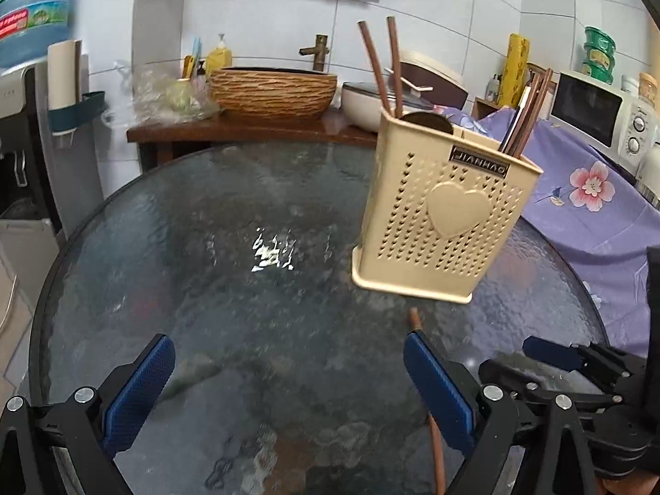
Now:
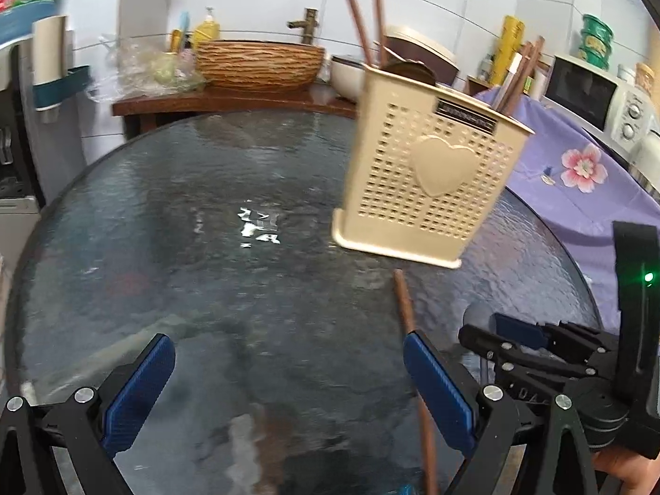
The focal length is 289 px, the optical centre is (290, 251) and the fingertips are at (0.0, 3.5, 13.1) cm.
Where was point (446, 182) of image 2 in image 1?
[460, 225]
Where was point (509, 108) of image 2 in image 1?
[520, 143]
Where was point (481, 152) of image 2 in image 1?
[493, 195]
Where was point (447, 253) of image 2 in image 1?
[460, 289]
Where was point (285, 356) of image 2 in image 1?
[300, 384]
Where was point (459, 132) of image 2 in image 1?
[473, 177]
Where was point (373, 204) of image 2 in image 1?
[390, 247]
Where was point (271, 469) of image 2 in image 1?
[286, 492]
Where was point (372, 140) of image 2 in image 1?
[390, 188]
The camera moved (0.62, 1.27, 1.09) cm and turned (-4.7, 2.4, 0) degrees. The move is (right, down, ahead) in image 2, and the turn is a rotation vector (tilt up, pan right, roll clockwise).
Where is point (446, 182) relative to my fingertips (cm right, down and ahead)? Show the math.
Same point in image 1: (460, 225)
Lens distortion: too large to triangulate
Depth ≈ 19.9 cm
Right of the camera ≈ 12.3 cm
Down from the camera ≈ -5.4 cm
Offset = (right, down, depth) - fingertips = (12.3, -5.4, 19.9) - (0.0, 3.5, 13.1) = (12.3, -8.9, 6.8) cm
Between the fingers? no
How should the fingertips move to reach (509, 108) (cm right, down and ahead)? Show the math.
Same point in image 1: (520, 143)
Lens distortion: too large to triangulate
Depth ≈ 18.2 cm
Right of the camera ≈ 20.1 cm
Down from the camera ≈ -13.1 cm
Offset = (right, down, depth) - fingertips = (20.1, -13.1, 18.2) - (0.0, 3.5, 13.1) = (20.1, -16.6, 5.1) cm
Between the fingers? no
